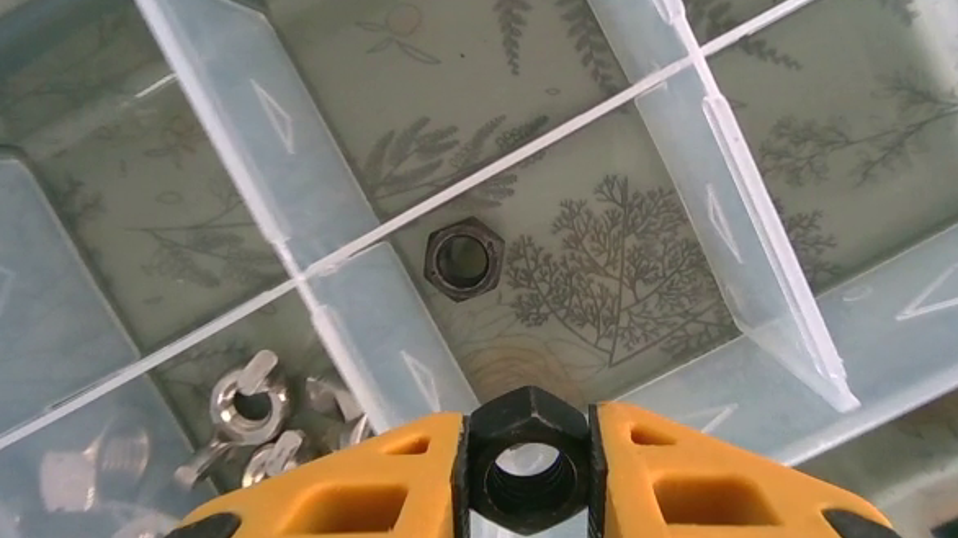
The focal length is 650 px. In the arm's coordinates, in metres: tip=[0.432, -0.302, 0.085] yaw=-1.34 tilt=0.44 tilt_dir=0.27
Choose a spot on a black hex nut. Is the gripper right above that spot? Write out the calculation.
Black hex nut: pixel (525, 479)
Going straight down, the gripper lands at: (529, 441)
Gap right in the picture ≈ -0.001 m
Gap up in the picture ≈ -0.007 m
Picture right, in the arm's axes = (cos(yaw), sin(yaw)) = (cos(-1.34), sin(-1.34)) = (0.229, -0.973)
Picture up, in the arm's axes = (-sin(yaw), cos(yaw)) = (0.973, 0.229)
Move = gap right × picture right + gap up × picture up = -0.001 × (0.229, -0.973) + (-0.007) × (0.973, 0.229) = (-0.007, -0.001) m
New position = tip + move = (0.432, -0.302) + (-0.007, -0.001) = (0.425, -0.303) m
Length of the move = √((-0.007)² + (-0.001)²) = 0.007 m
Lined up (within 0.02 m)? 0.007 < 0.02, so yes
